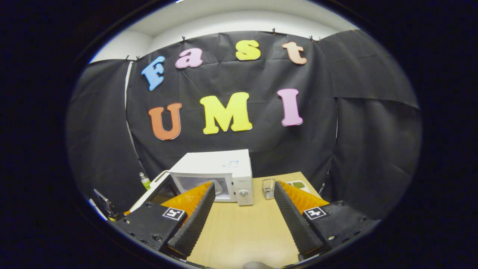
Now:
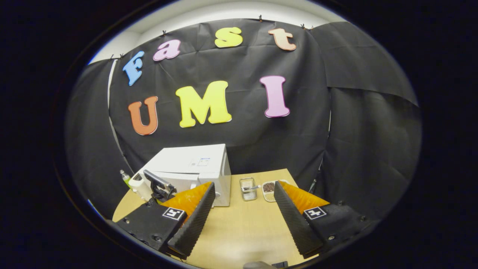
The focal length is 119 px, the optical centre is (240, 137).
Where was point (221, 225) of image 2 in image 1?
[244, 222]
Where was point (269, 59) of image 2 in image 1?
[284, 72]
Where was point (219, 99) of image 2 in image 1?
[241, 109]
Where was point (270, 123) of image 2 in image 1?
[286, 131]
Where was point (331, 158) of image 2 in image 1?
[338, 161]
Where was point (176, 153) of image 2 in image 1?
[201, 157]
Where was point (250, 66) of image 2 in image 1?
[268, 79]
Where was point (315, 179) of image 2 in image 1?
[325, 181]
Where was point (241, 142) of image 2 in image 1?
[260, 148]
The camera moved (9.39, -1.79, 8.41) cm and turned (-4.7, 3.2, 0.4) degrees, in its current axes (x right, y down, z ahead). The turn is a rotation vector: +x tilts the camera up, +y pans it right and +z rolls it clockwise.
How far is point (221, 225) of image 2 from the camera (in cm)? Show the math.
Match in image 1: (244, 222)
Lens distortion: too large to triangulate
Depth by eye ≈ 36.9 cm
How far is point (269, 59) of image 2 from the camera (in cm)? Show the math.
Match in image 1: (284, 72)
Lens distortion: too large to triangulate
Depth by eye ≈ 61.5 cm
